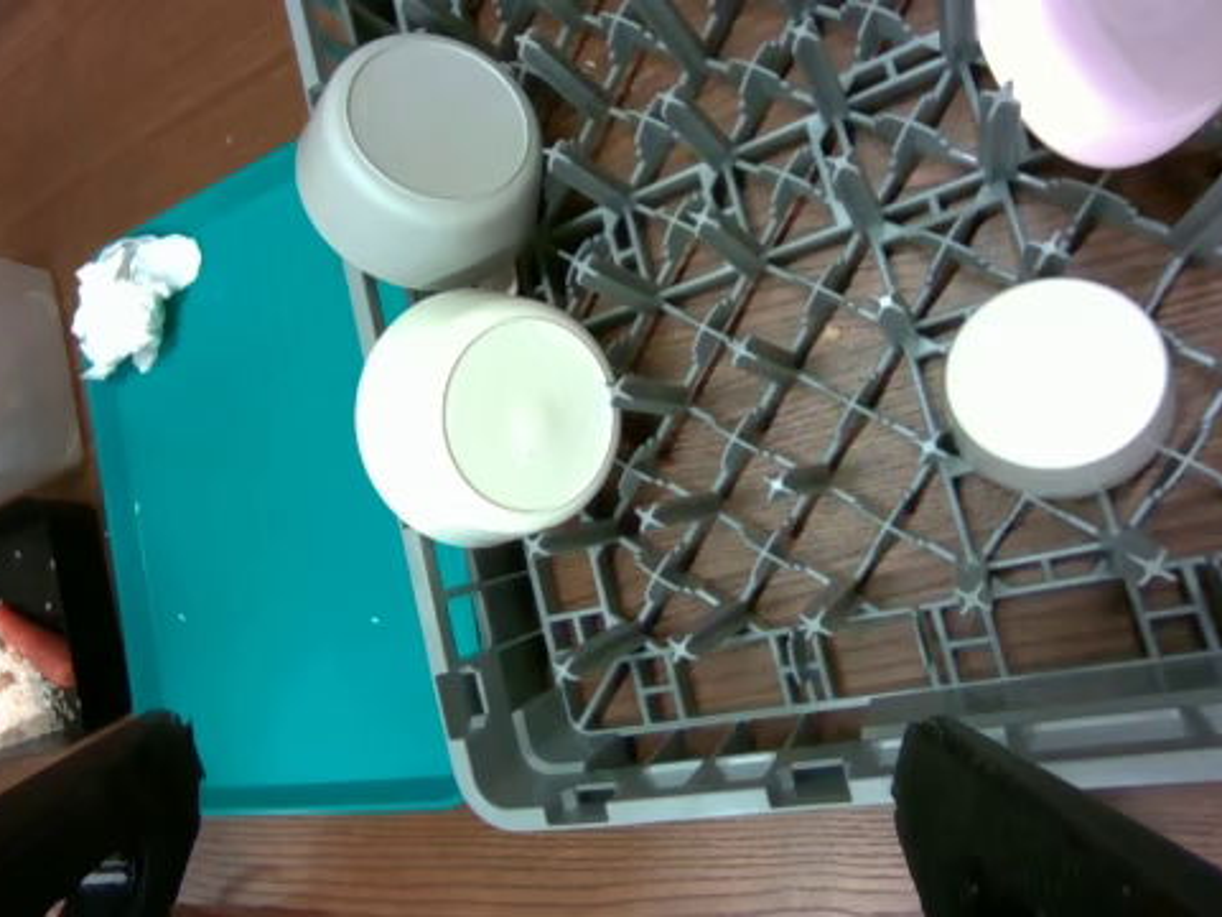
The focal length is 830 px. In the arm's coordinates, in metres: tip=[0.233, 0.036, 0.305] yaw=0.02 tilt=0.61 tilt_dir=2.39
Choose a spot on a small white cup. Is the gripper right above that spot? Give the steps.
Small white cup: pixel (487, 419)
Going straight down, the gripper lands at: (854, 525)
Gap right in the picture ≈ -0.128 m
Gap up in the picture ≈ 0.046 m
Picture right, in the arm's axes = (cos(yaw), sin(yaw)) = (cos(0.02), sin(0.02)) = (1.000, 0.020)
Picture up, in the arm's axes = (-sin(yaw), cos(yaw)) = (-0.020, 1.000)
Move = gap right × picture right + gap up × picture up = -0.128 × (1.000, 0.020) + 0.046 × (-0.020, 1.000) = (-0.129, 0.043) m
Goal = tip + move = (0.233, 0.036) + (-0.129, 0.043) = (0.104, 0.079) m
Distance to move = √((-0.129)² + 0.043²) = 0.136 m
Lined up (within 0.02 m)? 0.136 ≥ 0.02, so no
